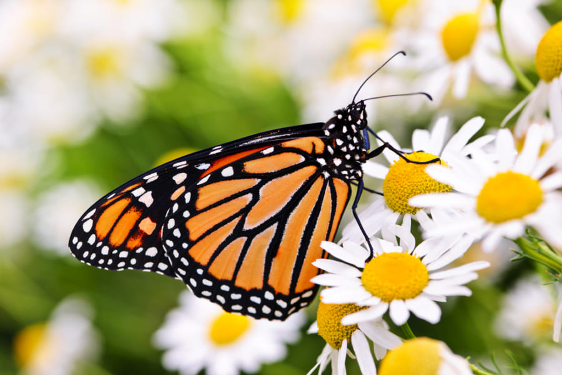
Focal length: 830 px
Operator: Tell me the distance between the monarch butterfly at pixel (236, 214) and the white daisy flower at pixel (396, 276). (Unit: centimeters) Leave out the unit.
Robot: 5.5
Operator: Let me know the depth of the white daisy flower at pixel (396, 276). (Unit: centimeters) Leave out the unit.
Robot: 12.5
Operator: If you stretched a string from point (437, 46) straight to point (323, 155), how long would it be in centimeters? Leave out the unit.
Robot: 3.9
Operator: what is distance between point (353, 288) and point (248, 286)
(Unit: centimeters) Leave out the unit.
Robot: 4.7
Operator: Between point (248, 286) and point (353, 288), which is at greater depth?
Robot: point (248, 286)
